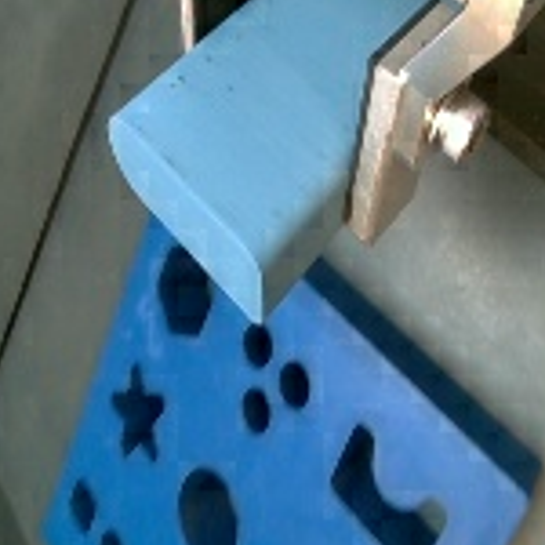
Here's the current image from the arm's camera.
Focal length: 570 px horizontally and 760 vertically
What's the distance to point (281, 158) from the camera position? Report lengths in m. About 0.133 metres.
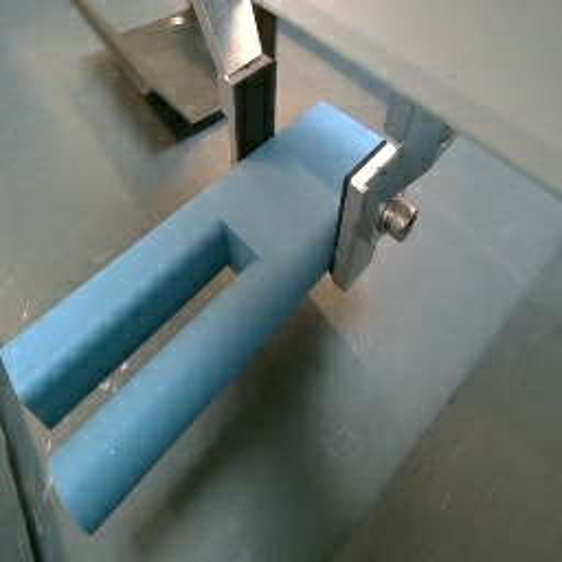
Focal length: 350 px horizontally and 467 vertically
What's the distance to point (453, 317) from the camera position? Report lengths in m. About 0.187 metres.
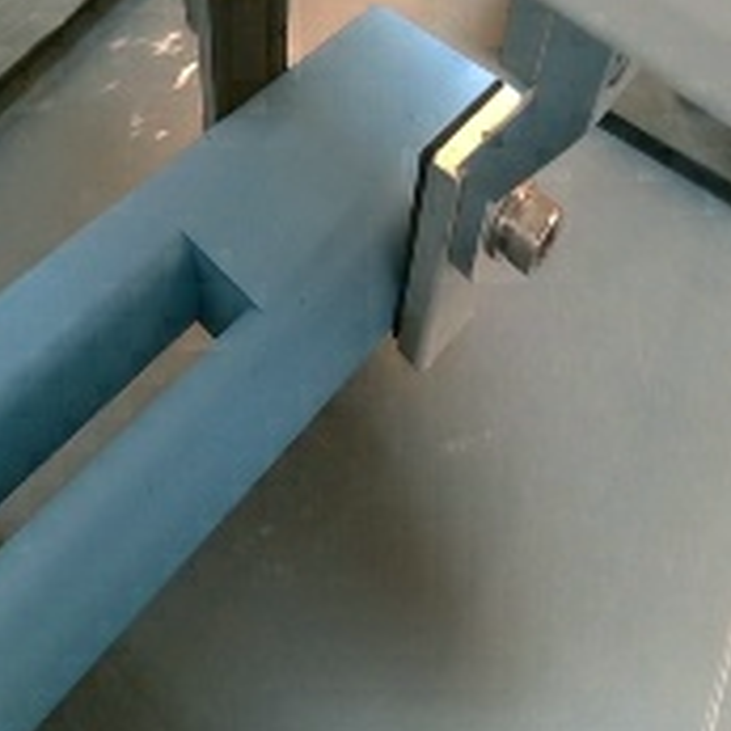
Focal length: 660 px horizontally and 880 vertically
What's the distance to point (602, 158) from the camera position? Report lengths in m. About 0.238 metres.
